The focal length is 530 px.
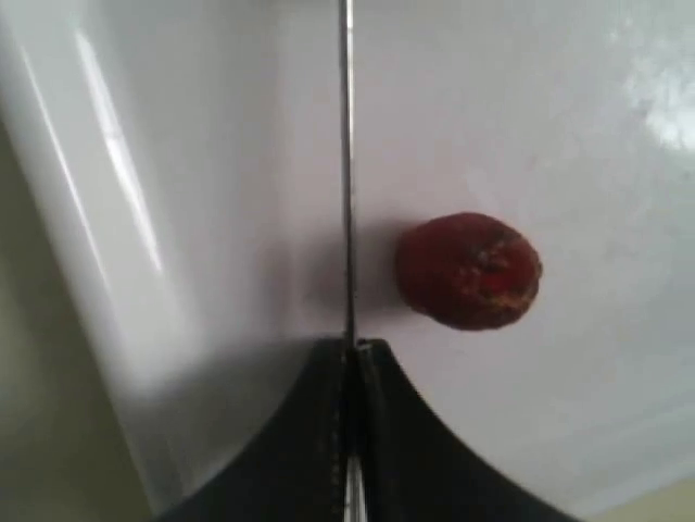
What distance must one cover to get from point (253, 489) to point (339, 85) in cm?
7.6

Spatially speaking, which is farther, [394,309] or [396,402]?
[394,309]

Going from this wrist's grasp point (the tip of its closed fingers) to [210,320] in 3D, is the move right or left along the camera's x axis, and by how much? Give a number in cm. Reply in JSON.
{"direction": "left", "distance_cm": 3.1}

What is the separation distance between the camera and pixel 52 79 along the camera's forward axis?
9.1 cm

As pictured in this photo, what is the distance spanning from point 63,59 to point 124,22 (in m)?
0.01

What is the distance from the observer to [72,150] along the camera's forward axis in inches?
3.73

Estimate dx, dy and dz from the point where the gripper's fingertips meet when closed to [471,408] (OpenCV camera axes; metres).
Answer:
(0.031, 0.012, 0.018)

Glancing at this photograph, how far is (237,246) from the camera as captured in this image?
11.2cm

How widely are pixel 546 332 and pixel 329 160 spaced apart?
7.2cm

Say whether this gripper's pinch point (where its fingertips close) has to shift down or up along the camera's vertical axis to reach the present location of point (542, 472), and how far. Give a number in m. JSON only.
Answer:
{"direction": "down", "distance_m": 0.032}

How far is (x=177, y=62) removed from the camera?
0.328 feet

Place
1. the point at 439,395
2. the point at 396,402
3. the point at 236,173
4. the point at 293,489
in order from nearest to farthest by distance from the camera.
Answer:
the point at 293,489 < the point at 396,402 < the point at 236,173 < the point at 439,395

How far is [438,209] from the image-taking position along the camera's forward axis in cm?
12.1

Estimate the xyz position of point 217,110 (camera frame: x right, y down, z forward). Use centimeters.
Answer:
(-2.5, -2.4, 10.4)

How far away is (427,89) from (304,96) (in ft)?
0.09

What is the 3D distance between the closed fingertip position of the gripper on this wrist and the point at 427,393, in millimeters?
24

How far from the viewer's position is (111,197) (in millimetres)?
100

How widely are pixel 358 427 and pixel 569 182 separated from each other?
75 mm

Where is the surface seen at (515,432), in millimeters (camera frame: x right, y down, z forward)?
(45, 52, 143)

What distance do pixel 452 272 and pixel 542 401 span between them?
62 mm

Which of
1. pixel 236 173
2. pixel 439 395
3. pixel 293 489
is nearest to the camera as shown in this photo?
pixel 293 489

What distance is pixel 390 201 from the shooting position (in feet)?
0.39

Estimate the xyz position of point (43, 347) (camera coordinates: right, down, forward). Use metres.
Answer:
(-0.061, 0.022, 0.109)

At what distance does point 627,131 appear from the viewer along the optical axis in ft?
0.42

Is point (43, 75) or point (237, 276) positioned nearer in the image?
point (43, 75)

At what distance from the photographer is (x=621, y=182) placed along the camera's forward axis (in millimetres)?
131
